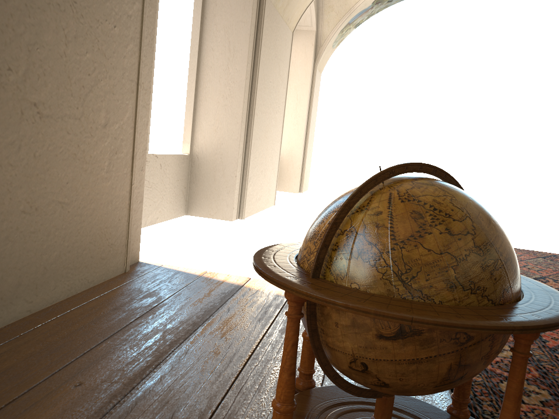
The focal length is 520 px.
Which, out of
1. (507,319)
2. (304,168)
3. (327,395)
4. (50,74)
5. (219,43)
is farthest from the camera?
(304,168)

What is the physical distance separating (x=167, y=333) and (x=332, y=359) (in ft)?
6.89

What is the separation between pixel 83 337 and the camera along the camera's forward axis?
3.57m

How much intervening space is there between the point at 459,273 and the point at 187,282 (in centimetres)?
381

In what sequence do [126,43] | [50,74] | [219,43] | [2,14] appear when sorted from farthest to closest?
[219,43], [126,43], [50,74], [2,14]

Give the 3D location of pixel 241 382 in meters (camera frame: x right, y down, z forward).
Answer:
(-0.23, 1.06, 3.16)

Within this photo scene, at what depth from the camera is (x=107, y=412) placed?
2.66m

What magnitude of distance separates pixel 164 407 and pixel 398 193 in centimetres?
175

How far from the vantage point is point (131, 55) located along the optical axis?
195 inches

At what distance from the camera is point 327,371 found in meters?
2.02

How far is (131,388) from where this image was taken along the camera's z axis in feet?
9.61

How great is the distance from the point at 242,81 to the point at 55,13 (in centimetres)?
572

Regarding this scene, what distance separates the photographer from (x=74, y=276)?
4422 millimetres

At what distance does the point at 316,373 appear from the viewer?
3.40m

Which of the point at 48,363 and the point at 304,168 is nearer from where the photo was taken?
the point at 48,363

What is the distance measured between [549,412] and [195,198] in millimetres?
7444

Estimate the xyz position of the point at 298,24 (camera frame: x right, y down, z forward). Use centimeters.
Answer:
(61, -587, 1667)

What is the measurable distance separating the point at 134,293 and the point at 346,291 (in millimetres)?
3328

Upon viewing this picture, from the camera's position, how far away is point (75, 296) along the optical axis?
4.42 meters

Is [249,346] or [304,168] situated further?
[304,168]

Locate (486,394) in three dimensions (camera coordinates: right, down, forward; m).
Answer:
(1.32, 1.19, 3.31)

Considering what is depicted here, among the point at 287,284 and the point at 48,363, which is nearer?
the point at 287,284

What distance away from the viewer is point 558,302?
1.93 metres
